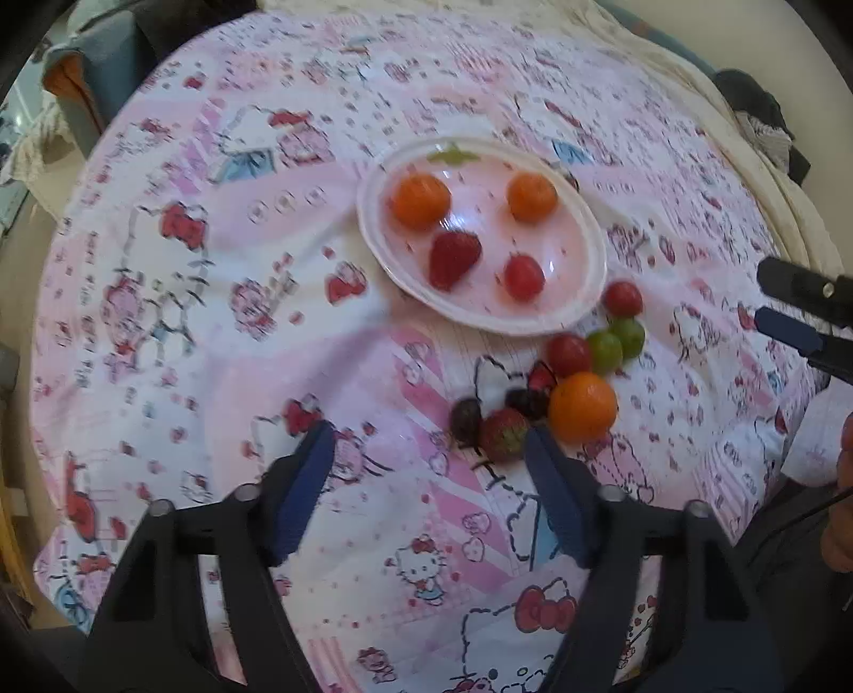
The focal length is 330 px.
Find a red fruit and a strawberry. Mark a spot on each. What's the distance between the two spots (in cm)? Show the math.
Red fruit: pixel (522, 273), depth ≈ 21.5 cm
Strawberry: pixel (457, 251), depth ≈ 20.7 cm
Difference in the image plane ≈ 4.7 cm
Depth difference = 21.5 - 20.7 = 0.8 cm
Distance = sqrt(difference in the image plane^2 + depth difference^2) = sqrt(4.7^2 + 0.8^2) = 4.8 cm
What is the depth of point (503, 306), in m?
0.222
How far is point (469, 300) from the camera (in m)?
0.219
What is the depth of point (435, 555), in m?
0.138
